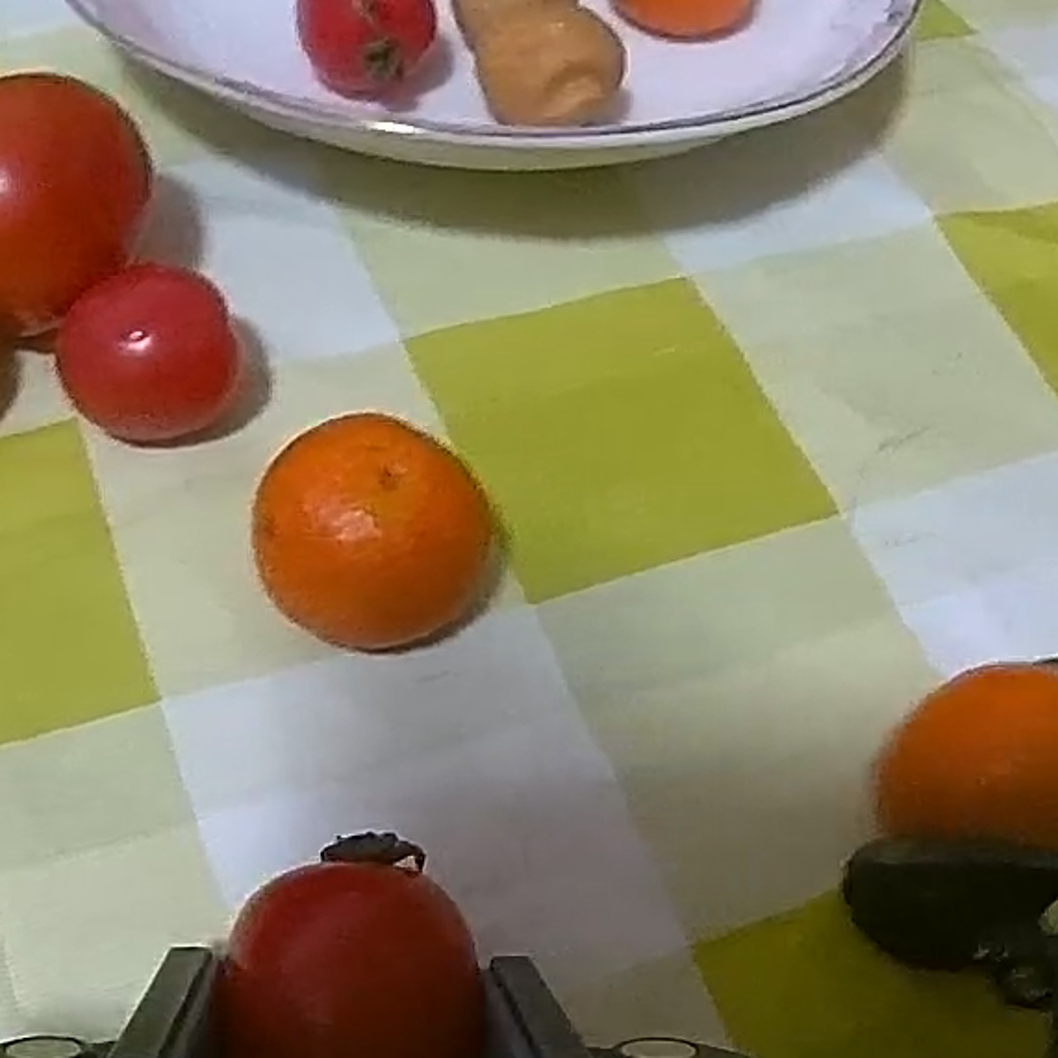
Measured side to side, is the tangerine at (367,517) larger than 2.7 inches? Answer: no
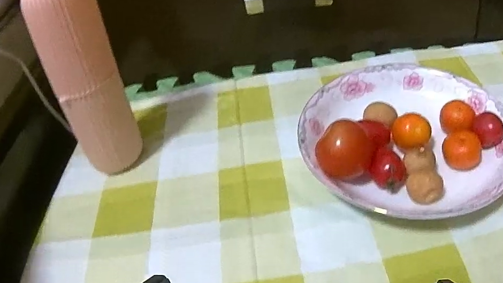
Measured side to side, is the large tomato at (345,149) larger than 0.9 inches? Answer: yes
